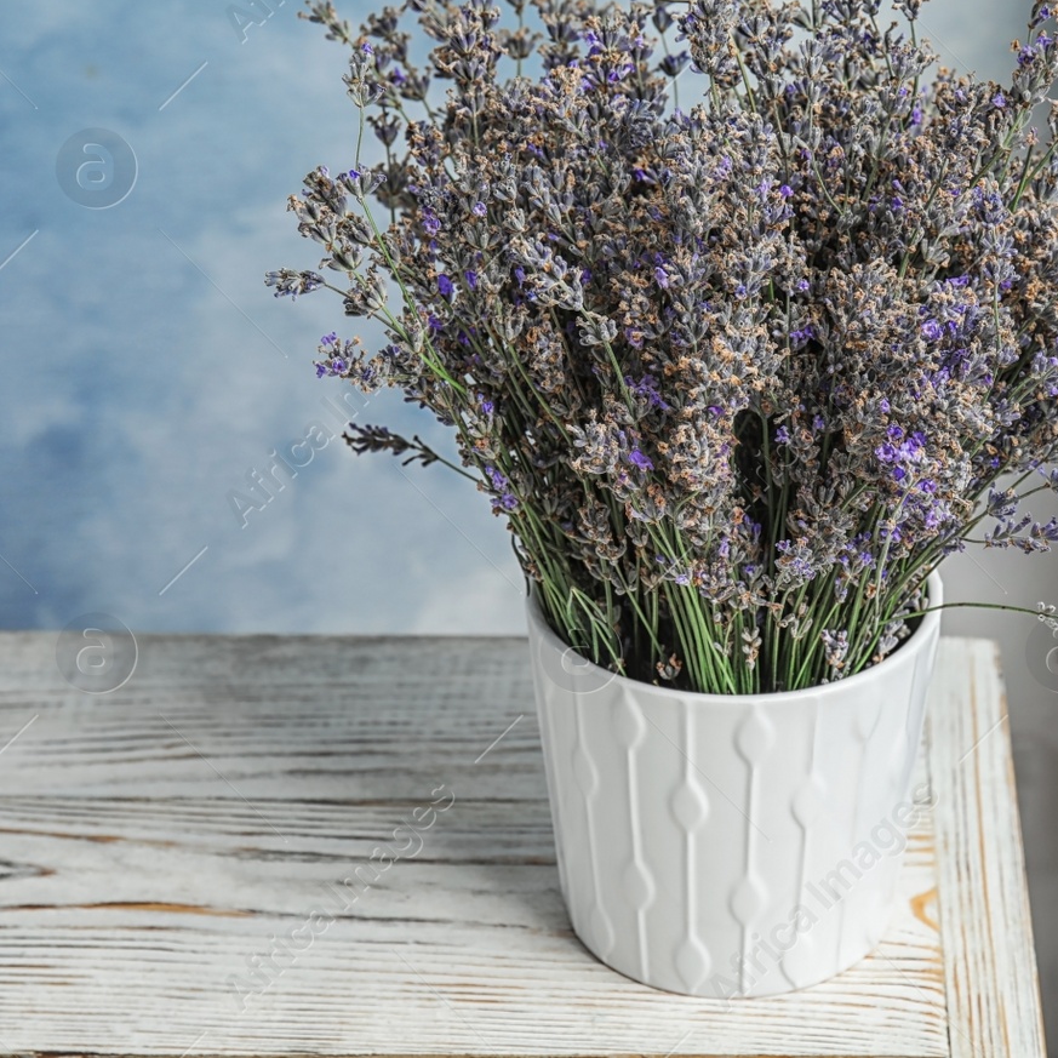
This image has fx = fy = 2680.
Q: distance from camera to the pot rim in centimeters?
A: 82.0 centimeters
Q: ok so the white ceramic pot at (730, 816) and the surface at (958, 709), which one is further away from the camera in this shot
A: The surface at (958, 709)
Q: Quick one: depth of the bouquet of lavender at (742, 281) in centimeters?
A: 75.4 centimeters
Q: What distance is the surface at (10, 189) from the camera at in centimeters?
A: 135.7 centimeters
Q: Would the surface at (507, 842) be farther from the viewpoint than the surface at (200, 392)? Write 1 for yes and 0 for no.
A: 0
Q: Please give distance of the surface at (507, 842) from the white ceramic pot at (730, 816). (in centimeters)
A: 14.4 centimeters
